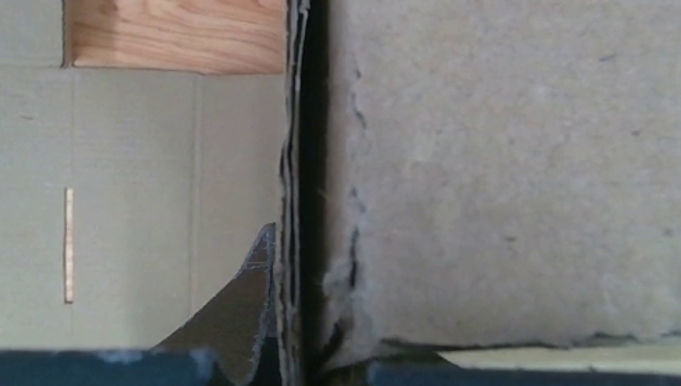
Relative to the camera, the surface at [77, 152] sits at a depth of 12 inches.
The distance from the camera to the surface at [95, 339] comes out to 12 inches.
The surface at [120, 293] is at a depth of 12 inches.
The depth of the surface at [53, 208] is 12 inches.
